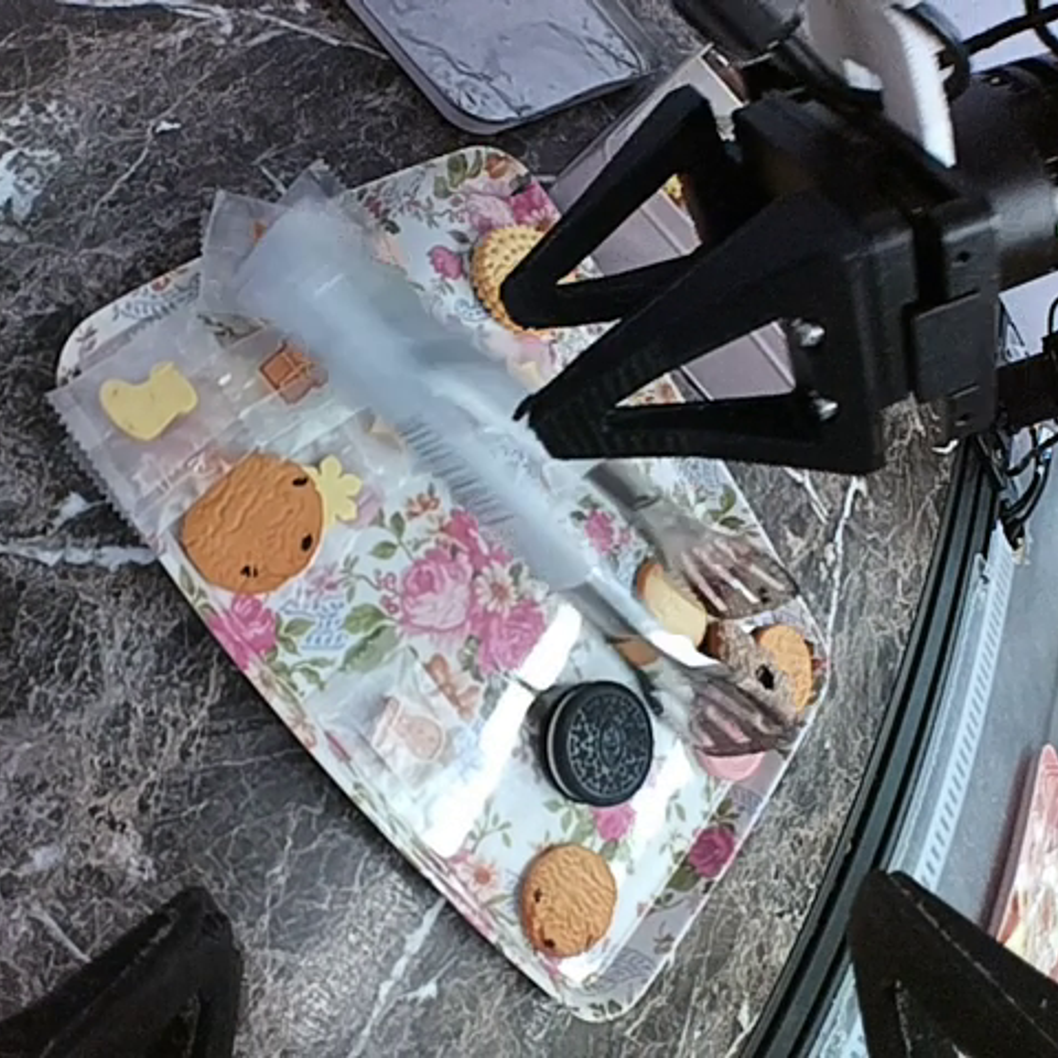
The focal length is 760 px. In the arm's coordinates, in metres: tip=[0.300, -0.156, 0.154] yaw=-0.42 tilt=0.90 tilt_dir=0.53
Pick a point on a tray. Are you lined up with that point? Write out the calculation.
Tray: at (668, 843)
Spot straight below the gripper: (267, 824)
Error right in the image ≈ 0.161 m
Error up in the image ≈ -0.018 m
Image right, in the arm's axes = (cos(yaw), sin(yaw)) = (cos(-0.42), sin(-0.42)) = (0.913, -0.408)
Image up, in the arm's axes = (-sin(yaw), cos(yaw)) = (0.408, 0.913)
Move = error right × image right + error up × image up = 0.161 × (0.913, -0.408) + (-0.018) × (0.408, 0.913) = (0.140, -0.082) m
Target = tip + move = (0.300, -0.156) + (0.140, -0.082) = (0.440, -0.238) m
Distance to move = √(0.140² + (-0.082)²) = 0.162 m
Lined up (within 0.02 m)? 0.162 ≥ 0.02, so no
